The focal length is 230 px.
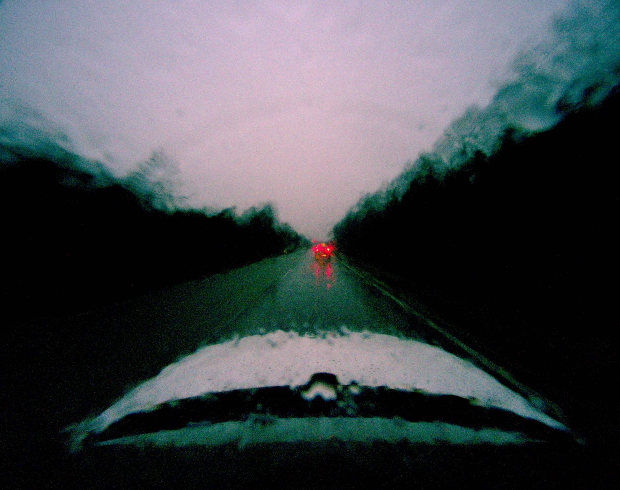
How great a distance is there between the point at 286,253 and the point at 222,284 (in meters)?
37.6

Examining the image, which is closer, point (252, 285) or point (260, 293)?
point (260, 293)

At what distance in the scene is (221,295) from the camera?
24.3ft

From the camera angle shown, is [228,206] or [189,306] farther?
[228,206]

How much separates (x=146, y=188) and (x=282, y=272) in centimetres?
973

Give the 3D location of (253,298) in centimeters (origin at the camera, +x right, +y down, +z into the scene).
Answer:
(-177, 158, 673)

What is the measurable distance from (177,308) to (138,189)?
1118 cm

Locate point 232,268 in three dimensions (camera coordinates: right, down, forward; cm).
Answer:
(-554, 168, 1571)

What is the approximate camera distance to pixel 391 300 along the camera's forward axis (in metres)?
6.54

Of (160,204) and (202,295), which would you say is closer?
(202,295)

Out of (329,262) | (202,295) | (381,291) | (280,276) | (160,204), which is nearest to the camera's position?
(202,295)

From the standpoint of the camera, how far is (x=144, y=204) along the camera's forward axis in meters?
13.9

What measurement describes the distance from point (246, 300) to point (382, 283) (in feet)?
17.6

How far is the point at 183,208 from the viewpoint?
20633mm

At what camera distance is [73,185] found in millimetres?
9873

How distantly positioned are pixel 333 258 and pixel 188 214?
14214 mm

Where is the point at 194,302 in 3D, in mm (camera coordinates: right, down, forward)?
(-3290, 1600, 6352)

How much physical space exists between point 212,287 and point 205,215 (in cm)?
1473

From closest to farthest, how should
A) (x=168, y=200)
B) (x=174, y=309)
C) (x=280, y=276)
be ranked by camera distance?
(x=174, y=309), (x=280, y=276), (x=168, y=200)

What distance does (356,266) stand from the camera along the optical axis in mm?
16707

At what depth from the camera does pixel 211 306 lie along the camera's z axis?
607 centimetres

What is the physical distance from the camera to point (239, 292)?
25.2ft

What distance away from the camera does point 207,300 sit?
21.5 ft
